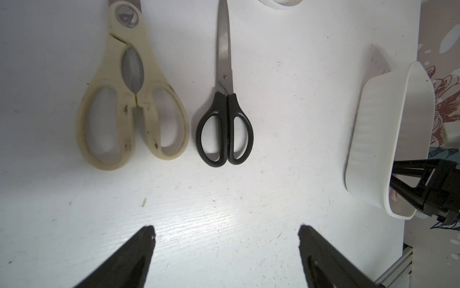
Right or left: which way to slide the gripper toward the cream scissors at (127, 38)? left
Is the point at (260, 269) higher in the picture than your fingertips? no
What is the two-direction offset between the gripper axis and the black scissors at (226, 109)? left 2 millimetres, up 39 millimetres
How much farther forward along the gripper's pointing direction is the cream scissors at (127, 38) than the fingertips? 84 millimetres
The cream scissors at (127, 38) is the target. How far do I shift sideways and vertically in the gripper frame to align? left 78 millimetres, up 98 millimetres
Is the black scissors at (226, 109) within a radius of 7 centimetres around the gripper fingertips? no
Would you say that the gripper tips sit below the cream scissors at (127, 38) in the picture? yes
